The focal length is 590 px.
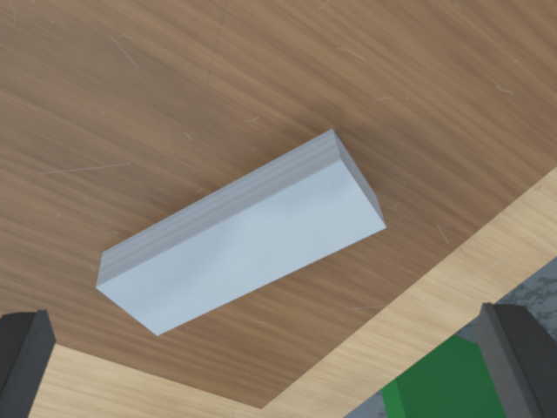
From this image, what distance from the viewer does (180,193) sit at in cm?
24.7

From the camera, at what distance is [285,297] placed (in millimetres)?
296

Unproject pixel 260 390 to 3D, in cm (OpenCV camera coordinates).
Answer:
(-1.0, 10.7, 34.8)

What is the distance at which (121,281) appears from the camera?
0.248 m

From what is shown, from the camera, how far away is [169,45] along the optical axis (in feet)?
0.671

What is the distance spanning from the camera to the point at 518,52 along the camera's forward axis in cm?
21.8

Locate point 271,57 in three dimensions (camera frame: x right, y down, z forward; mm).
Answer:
(-3, -54, 211)

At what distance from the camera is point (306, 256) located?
0.813 ft

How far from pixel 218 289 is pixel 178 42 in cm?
10.7

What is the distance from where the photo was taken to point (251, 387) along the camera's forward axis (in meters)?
0.345

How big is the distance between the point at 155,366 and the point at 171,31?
19.3 centimetres

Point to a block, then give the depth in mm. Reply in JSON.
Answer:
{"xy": [243, 236], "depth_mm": 237}

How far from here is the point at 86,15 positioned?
7.69 inches

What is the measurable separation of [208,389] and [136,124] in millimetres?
182
